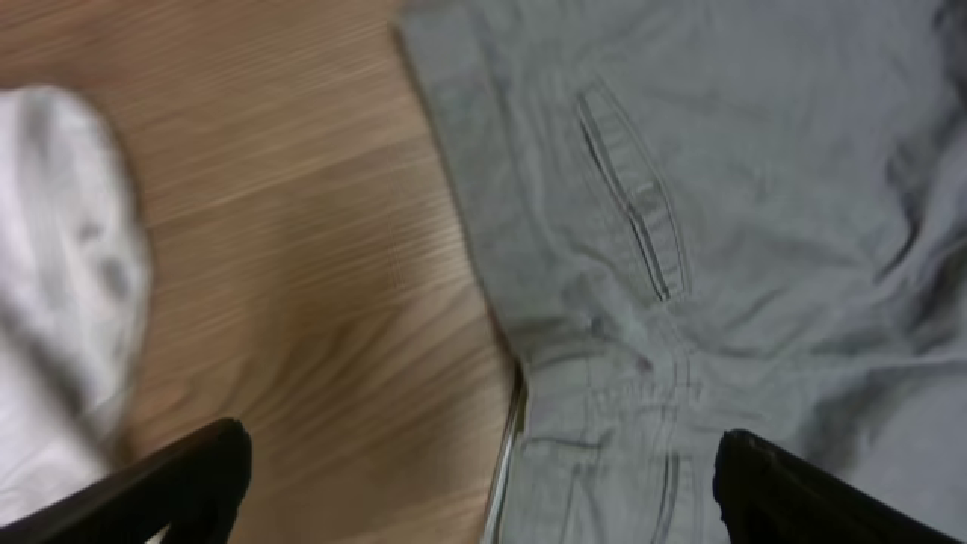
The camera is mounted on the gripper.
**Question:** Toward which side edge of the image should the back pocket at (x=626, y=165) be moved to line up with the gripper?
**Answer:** left

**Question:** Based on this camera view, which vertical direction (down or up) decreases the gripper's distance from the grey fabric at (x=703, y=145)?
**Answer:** up

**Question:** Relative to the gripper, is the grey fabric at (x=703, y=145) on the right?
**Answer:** yes

